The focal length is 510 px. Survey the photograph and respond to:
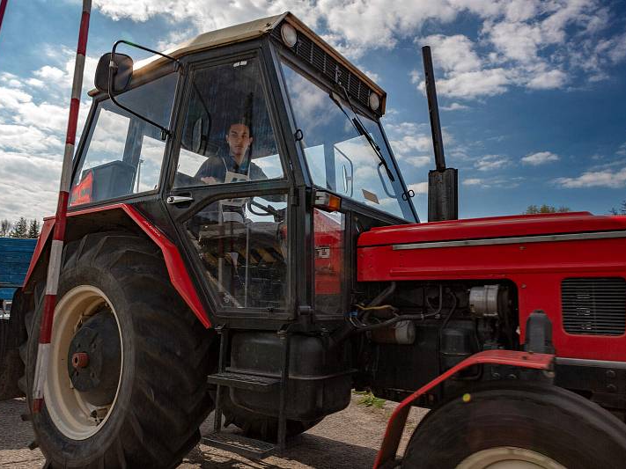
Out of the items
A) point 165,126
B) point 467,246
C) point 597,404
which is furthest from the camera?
point 165,126

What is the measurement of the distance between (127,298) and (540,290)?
2.09 metres

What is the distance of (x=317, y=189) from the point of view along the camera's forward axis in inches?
102

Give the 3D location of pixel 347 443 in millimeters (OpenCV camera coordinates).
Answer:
(265, 1610, 3907)

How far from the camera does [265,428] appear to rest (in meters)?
3.55

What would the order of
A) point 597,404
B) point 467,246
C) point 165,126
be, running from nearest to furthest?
point 597,404 → point 467,246 → point 165,126

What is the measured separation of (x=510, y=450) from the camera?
1805mm

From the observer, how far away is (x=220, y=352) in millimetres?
2678

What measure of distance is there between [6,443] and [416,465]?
2.99 metres

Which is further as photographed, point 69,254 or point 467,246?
point 69,254

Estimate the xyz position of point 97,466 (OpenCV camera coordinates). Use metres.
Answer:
(-1.13, 1.21, 2.65)

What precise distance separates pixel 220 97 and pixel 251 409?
5.69ft

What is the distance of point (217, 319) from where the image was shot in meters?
2.70

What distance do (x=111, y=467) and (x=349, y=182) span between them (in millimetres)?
2084

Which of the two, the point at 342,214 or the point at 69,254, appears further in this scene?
the point at 69,254

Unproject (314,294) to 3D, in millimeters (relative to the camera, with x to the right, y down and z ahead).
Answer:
(9, 303, 2563)

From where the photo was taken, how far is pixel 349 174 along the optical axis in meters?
3.27

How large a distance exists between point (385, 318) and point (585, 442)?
119cm

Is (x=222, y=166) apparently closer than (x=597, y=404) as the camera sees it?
No

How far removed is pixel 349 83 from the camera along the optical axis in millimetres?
3378

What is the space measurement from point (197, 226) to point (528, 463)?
1.97m

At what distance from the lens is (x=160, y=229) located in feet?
9.74

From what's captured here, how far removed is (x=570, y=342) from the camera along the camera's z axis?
7.24ft
